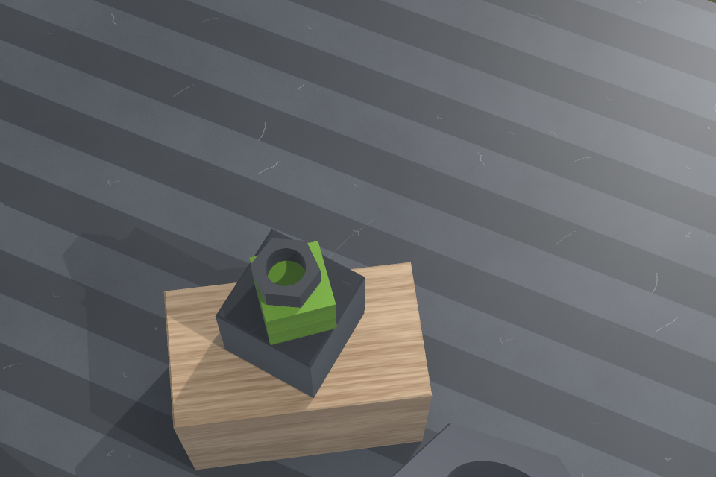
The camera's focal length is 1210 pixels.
Depth of the nut at 286,253 from the viewer?
A: 225 millimetres
B: 391 millimetres
B
Depth of the block at 280,415 from the viewer?
A: 696 millimetres
B: 1743 millimetres
C: 440 millimetres
D: 1102 millimetres
C
Depth of the point at 202,74 from the viewer?
A: 574 millimetres
B: 1153 millimetres
A
Depth of the point at 514,434 from the viewer?
A: 257 millimetres
B: 360 millimetres
C: 710 millimetres
D: 505 millimetres
D
Depth of the point at 391,297 from the viewer?
A: 1528 millimetres
B: 835 millimetres
C: 249 millimetres
D: 456 millimetres
D
Depth of the point at 231,288 from the viewer?
A: 458 millimetres
B: 916 millimetres
A
